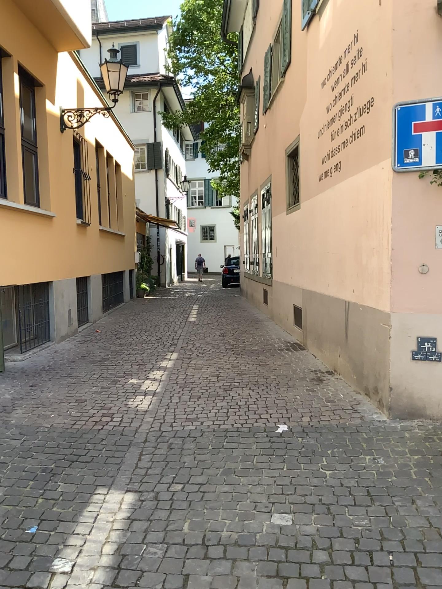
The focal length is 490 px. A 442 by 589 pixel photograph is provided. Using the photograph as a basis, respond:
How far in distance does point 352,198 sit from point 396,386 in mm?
1855

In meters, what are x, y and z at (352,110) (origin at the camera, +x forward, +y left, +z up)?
(4.80, -1.28, 1.79)

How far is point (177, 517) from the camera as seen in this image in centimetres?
277

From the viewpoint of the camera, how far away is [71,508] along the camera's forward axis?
289 cm

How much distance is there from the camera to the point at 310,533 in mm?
2557

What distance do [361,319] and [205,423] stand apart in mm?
1789

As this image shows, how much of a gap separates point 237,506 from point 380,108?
3.35 metres

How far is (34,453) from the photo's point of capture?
3.62 m

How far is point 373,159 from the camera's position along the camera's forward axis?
14.3 feet

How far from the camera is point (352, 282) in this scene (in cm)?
493

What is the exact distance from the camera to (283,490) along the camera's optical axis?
9.95ft

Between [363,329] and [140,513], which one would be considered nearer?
[140,513]

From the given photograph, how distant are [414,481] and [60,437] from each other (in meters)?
2.65

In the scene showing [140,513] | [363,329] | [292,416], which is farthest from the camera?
[363,329]

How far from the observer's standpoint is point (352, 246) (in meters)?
4.89

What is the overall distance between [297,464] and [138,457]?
1.15 m

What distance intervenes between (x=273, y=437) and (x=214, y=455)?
0.57 m

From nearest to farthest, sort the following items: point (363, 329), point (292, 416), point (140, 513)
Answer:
point (140, 513) < point (292, 416) < point (363, 329)

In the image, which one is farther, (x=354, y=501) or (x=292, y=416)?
(x=292, y=416)

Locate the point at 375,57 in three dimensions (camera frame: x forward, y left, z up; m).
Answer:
(4.22, -1.32, 2.03)

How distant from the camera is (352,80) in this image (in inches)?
190

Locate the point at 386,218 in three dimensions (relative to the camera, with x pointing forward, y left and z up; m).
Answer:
(4.21, -1.41, 0.64)
